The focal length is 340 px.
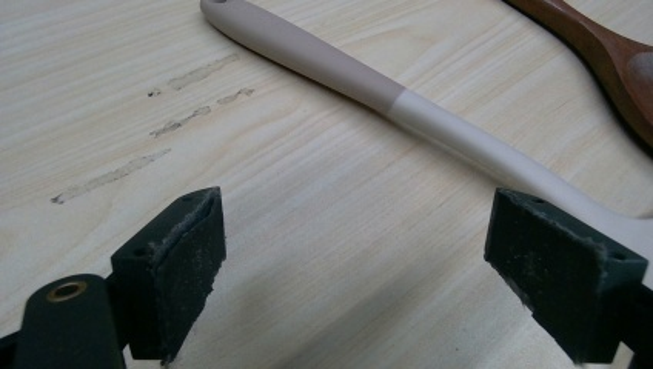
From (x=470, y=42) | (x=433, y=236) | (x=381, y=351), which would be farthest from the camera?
(x=470, y=42)

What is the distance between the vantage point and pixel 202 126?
15.4 cm

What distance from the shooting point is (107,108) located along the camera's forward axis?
156 millimetres

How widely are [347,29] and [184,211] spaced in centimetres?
15.9

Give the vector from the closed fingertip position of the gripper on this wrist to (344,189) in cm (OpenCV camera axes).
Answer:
(-0.2, -0.5, 2.9)

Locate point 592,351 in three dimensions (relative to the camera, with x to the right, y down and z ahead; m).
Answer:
(0.053, 0.034, 0.067)

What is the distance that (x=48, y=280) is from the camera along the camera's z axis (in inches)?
4.62

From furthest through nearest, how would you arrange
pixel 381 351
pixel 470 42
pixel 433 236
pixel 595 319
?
pixel 470 42 → pixel 433 236 → pixel 381 351 → pixel 595 319

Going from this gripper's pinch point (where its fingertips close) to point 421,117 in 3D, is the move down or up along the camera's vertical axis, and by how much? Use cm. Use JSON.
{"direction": "up", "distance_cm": 3.7}

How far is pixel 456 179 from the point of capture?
0.148 m

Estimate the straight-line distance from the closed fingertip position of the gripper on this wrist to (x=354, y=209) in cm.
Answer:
2.5

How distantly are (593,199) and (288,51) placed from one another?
15.7 cm

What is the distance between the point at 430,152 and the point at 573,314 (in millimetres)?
95

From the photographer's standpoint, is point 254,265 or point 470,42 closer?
point 254,265

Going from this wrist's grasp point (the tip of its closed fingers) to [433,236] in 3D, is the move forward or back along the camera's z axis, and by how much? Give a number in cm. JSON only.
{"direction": "forward", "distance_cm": 2.1}

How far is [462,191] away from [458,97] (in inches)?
2.23

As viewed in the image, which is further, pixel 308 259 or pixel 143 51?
pixel 143 51

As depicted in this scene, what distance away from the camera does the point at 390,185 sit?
14.5 centimetres

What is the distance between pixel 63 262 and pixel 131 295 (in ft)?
0.268

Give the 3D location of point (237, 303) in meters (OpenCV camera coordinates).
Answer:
(-0.031, 0.042, 0.117)

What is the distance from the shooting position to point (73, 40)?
0.583ft

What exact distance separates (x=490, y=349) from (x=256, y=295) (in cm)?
8.4

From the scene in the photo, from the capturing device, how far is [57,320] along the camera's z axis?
0.053 meters

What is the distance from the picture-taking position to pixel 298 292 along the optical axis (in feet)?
0.396

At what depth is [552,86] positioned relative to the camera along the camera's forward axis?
7.17 inches

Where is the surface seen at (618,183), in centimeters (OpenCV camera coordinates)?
(13.4, 0.0, 15.3)

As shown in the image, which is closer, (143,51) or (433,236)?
(433,236)
